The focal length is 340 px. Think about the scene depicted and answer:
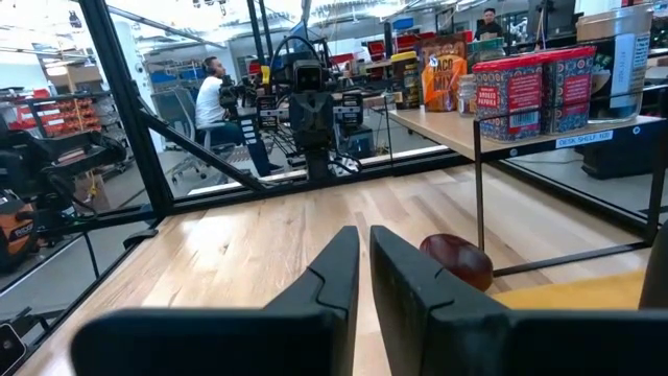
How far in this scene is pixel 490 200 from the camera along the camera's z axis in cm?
53.1

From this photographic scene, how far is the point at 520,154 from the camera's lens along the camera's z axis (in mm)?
326

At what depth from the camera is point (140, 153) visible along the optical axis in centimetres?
67.6

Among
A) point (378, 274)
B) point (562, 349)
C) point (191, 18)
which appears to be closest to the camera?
point (562, 349)

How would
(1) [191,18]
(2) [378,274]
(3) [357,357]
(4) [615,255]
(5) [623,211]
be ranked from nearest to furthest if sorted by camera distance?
(2) [378,274]
(3) [357,357]
(4) [615,255]
(5) [623,211]
(1) [191,18]

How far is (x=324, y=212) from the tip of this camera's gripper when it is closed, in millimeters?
484

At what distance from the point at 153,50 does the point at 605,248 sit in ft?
14.033

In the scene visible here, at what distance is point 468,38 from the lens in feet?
1.988

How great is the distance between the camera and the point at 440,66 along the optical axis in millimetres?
637

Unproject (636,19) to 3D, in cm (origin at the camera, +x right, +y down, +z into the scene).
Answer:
(27.3, -15.0, 30.4)

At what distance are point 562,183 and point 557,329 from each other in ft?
1.874

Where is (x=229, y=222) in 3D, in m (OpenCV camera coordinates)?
(-0.189, 0.067, 0.615)

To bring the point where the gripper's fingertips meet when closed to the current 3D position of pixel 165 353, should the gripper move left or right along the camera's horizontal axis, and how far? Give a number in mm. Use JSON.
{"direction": "left", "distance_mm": 28}

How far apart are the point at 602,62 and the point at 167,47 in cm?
418.7

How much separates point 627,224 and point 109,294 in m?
0.666

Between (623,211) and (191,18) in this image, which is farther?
(191,18)

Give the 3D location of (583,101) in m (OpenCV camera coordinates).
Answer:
(0.240, -0.081, 0.321)

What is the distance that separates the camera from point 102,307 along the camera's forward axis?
428 millimetres

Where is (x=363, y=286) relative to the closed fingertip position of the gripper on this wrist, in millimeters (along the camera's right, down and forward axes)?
(24, 96, 276)

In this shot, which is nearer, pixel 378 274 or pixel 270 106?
pixel 378 274

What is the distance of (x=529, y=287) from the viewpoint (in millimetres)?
339

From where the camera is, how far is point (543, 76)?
1.041ft

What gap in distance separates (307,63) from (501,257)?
1.359ft

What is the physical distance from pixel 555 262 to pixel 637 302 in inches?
3.15

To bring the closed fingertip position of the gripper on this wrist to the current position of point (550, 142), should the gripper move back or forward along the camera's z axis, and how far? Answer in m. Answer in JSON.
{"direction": "forward", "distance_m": 0.209}

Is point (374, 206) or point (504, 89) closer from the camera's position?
point (504, 89)

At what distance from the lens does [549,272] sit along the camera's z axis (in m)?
0.357
